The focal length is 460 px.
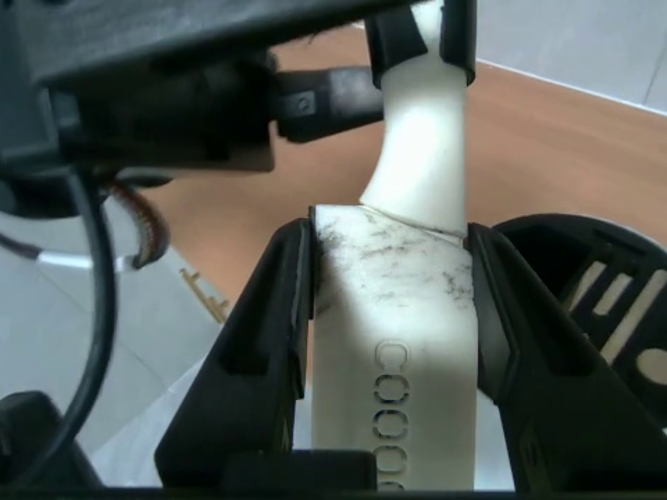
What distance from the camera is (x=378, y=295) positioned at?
128 millimetres

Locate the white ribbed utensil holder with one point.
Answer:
[609,327]

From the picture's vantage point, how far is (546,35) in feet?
2.176

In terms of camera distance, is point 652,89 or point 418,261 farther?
point 652,89

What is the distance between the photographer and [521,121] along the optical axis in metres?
0.677

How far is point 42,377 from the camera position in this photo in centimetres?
108.6

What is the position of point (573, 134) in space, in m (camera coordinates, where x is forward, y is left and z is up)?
(0.651, -0.354, 0.172)

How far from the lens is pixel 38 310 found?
100.4 centimetres

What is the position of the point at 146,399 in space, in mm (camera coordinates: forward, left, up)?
(1338, 536, -430)

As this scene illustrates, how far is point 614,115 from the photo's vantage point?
2.151 feet

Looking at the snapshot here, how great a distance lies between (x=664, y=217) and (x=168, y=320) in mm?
1139

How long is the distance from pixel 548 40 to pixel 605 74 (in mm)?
98

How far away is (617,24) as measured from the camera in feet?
1.906

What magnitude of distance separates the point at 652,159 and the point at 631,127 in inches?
2.89

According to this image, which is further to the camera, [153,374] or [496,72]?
[153,374]

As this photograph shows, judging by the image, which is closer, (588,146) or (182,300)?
(588,146)

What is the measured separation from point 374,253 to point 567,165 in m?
0.579

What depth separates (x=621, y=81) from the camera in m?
0.625

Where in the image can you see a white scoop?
[421,139]
